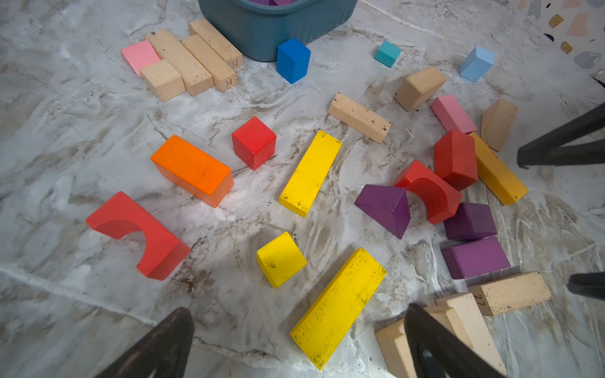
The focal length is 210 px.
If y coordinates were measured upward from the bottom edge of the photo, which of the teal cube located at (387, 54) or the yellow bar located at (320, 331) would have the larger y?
the teal cube
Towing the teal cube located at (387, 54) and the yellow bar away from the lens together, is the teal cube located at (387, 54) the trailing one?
no
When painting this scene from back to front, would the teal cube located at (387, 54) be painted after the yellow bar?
no
